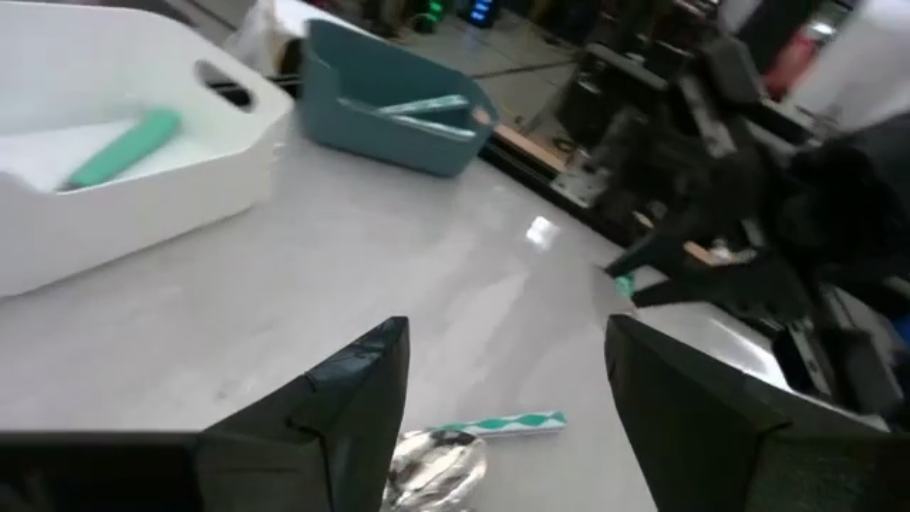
Query: Compute the distance along the gripper's forward axis from the finger tips to the mint-green handle near [157, 128]. (Unit: metres)
Result: 0.247 metres
Query: How far away along the pointing direction is the silver spoon from the gripper fingertips in metres?
Result: 0.078 metres
Query: how much to move the arm left or right and up or down so it lines up with the silver spoon
(Unit: metres)
Result: left by 0.021 metres / down by 0.116 metres
Query: Is the mint-green handle near [157, 128] on the left or right of the gripper as seen in the photo?
Result: left
Query: Operator here: in the gripper camera, should I jog up or down to aim at the mint-green handle near [157, 128]?
Result: up
